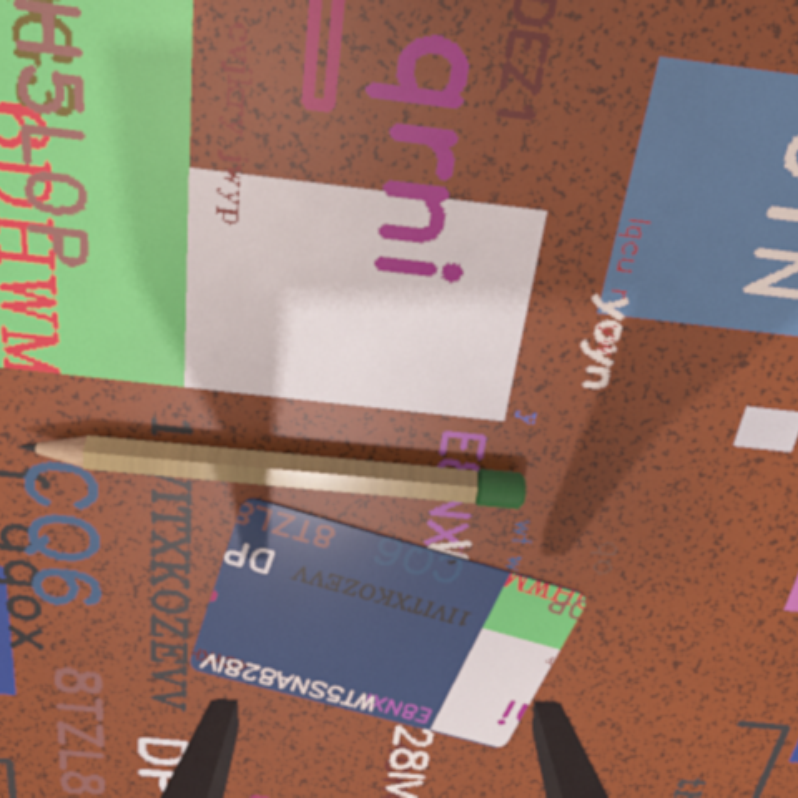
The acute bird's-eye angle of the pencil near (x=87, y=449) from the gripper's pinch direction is 6 degrees.
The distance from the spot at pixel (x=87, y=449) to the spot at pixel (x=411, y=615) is 3.4 inches.
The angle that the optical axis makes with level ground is 64 degrees.
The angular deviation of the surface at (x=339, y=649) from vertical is 90 degrees.
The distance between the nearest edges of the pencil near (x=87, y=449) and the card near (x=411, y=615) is 0.3 inches.
